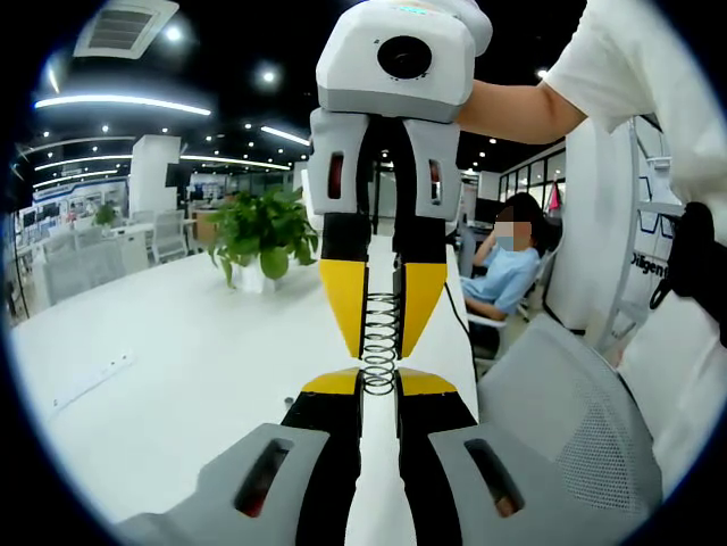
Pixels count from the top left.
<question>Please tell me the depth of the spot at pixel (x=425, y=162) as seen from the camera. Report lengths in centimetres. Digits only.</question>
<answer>11.4</answer>
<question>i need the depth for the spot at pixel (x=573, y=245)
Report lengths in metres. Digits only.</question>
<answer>2.044</answer>
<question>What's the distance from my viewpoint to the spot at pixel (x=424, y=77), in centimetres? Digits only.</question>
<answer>8.3</answer>
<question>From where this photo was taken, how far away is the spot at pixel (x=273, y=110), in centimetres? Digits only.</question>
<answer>371.8</answer>
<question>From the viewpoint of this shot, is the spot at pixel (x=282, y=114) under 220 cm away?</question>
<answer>no</answer>
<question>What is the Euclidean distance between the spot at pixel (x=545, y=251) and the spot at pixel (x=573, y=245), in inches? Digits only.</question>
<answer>71.6</answer>
